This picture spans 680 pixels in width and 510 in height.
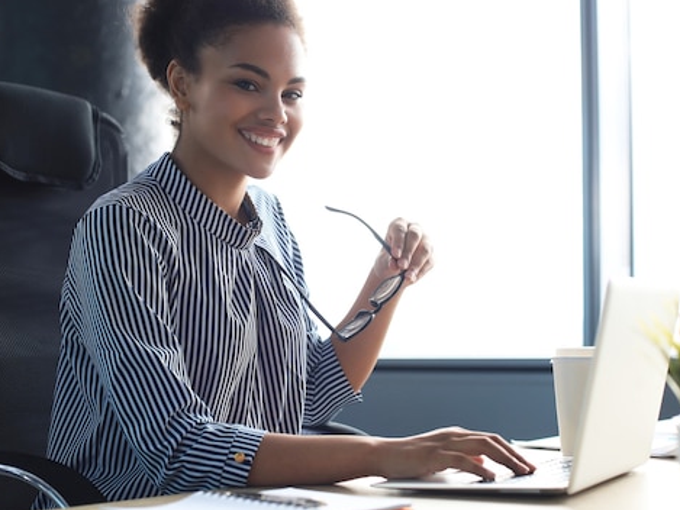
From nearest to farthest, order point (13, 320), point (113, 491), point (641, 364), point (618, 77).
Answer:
point (641, 364) → point (113, 491) → point (13, 320) → point (618, 77)

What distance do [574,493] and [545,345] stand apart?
5.15 ft

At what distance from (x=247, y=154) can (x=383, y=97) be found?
1.27 m

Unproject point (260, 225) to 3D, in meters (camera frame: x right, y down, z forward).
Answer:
(-0.13, -0.05, 1.75)

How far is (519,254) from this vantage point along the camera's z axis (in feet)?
8.97

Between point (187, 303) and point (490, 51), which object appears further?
point (490, 51)

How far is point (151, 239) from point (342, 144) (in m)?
1.56

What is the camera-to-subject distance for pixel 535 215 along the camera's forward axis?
2.72 meters

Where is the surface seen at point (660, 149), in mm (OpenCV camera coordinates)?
(787, -258, 2623)

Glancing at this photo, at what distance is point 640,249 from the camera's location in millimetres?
2652

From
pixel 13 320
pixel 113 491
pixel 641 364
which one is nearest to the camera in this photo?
pixel 641 364

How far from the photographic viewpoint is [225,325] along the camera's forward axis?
1612 mm

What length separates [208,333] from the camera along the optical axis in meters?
1.59

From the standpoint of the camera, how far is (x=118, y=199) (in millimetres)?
1548

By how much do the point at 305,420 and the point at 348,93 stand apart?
4.47 ft

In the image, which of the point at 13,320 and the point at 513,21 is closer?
the point at 13,320

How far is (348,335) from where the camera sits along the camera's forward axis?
180 cm

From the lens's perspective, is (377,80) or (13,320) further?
(377,80)

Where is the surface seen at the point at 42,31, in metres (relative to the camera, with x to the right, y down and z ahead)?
(-0.80, -0.60, 2.88)

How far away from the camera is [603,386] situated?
110cm

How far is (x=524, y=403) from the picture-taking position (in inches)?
100

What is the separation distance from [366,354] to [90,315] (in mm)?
622

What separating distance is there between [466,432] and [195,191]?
0.64 meters
